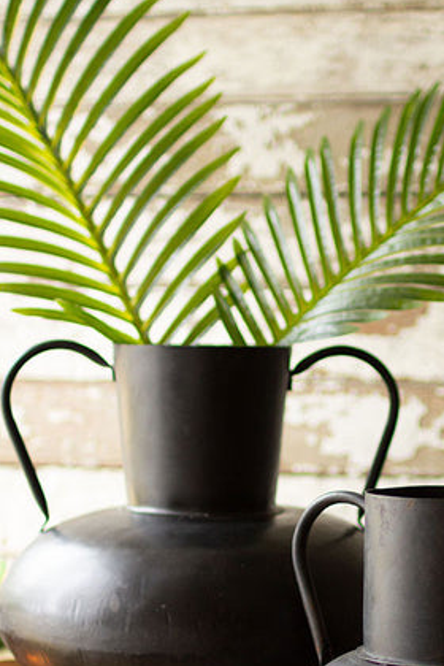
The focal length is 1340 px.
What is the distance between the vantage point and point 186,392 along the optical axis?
105cm

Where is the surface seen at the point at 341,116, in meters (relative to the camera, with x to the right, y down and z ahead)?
(0.14, -0.26, 1.62)

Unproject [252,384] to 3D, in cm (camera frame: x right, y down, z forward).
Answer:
(2, 4, 106)

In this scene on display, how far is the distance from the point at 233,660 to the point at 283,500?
0.64 meters

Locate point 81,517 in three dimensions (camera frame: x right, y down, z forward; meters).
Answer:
(-0.12, 0.15, 1.12)

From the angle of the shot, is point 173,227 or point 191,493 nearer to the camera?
point 191,493

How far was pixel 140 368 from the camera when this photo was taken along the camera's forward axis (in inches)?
42.0

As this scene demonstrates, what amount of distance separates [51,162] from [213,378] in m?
0.33

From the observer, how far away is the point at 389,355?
1.60 m

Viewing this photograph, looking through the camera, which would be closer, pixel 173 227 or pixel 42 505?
pixel 42 505

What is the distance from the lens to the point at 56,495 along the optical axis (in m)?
1.69

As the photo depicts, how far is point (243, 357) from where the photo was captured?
41.3 inches

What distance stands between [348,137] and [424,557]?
2.74 ft

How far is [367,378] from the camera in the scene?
161 centimetres

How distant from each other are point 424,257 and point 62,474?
640 mm

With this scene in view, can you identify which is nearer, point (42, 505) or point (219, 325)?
point (42, 505)

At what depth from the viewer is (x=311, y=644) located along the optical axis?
1006 millimetres

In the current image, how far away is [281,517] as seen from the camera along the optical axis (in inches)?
43.0

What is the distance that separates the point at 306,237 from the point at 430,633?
30.9 inches

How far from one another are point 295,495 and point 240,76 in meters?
0.51

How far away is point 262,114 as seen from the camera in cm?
164
